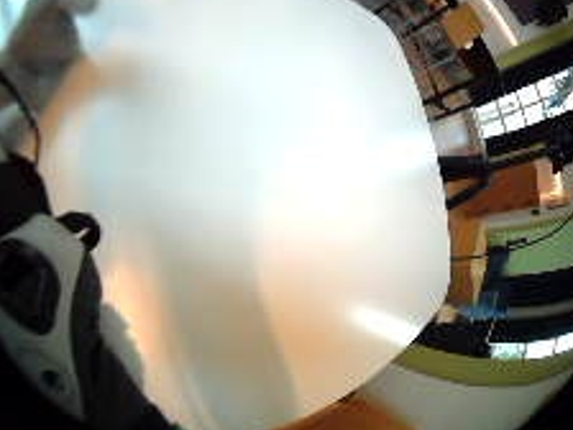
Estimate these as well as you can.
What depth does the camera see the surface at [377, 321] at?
26.3 cm

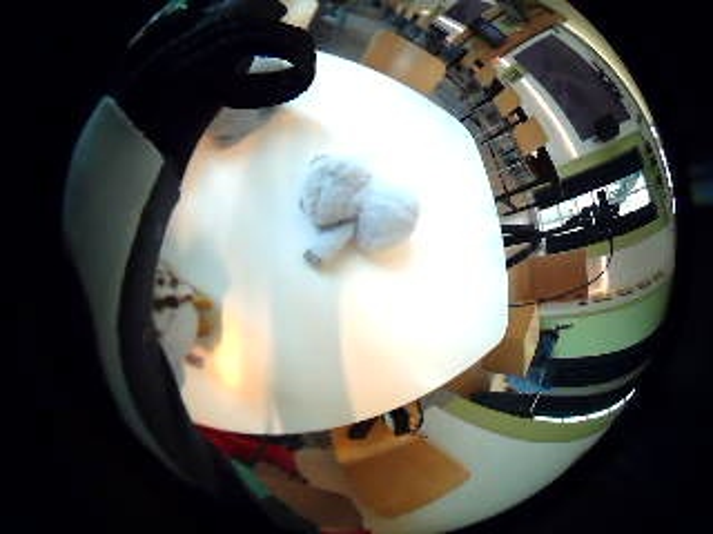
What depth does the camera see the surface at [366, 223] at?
19.4 cm

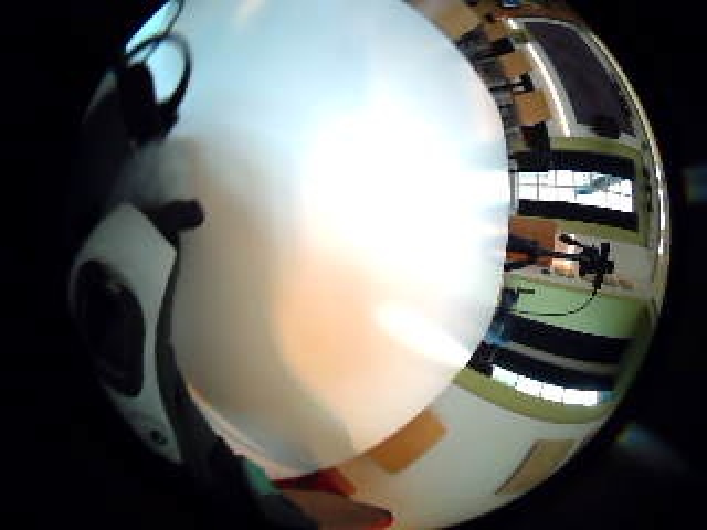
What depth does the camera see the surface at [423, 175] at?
11.6 cm

